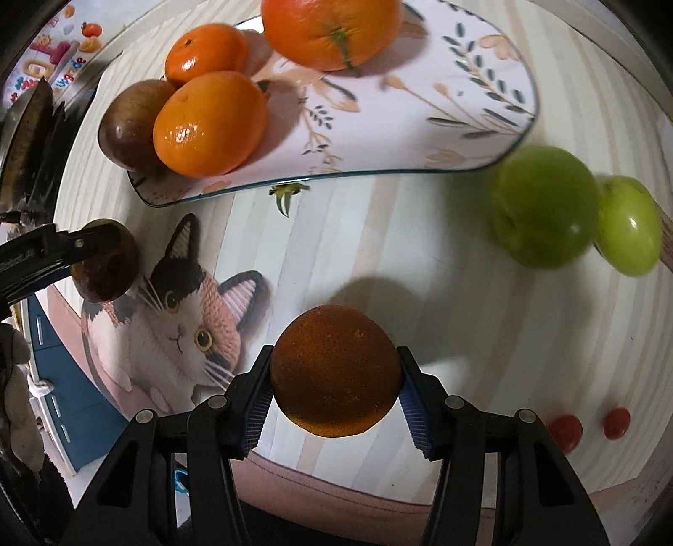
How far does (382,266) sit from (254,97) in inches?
4.19

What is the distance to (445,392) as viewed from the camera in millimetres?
78

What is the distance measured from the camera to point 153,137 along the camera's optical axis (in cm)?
9.7

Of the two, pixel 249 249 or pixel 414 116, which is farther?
pixel 249 249

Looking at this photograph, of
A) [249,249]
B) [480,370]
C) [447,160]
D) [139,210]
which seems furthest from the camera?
[139,210]

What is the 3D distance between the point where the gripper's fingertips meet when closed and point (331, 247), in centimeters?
5.6

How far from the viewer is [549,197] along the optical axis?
2.61 inches

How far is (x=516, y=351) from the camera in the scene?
0.113 metres

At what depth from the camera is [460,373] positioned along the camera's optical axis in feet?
0.395

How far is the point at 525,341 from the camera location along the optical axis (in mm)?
111

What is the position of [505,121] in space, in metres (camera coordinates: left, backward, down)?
(-0.085, -0.089, -0.082)

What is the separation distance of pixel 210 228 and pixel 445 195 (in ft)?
0.452

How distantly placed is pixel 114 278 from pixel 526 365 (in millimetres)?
268

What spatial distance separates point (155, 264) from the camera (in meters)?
0.162

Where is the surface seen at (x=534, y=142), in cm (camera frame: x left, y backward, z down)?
(-10.5, -9.1, -7.6)

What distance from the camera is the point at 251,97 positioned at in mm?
96

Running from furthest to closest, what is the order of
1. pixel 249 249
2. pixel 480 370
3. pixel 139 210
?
1. pixel 139 210
2. pixel 249 249
3. pixel 480 370

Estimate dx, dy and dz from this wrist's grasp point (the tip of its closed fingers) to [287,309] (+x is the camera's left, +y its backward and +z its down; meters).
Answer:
(0.027, -0.010, -0.023)

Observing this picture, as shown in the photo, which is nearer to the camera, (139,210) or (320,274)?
(320,274)

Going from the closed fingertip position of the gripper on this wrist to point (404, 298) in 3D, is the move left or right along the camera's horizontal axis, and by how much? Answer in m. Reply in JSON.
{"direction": "right", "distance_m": 0.033}

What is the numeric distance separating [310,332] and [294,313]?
4.7cm

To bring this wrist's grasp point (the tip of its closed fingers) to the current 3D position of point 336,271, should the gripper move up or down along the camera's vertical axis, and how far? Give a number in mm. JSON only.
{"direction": "up", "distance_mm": 44}

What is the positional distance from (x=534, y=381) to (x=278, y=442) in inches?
6.41

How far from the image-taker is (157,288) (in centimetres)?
16.2

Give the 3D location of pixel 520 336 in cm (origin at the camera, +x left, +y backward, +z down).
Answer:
(-9.9, -11.2, 2.8)

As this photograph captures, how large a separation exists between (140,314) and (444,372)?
22.2cm

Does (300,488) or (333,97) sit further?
(300,488)
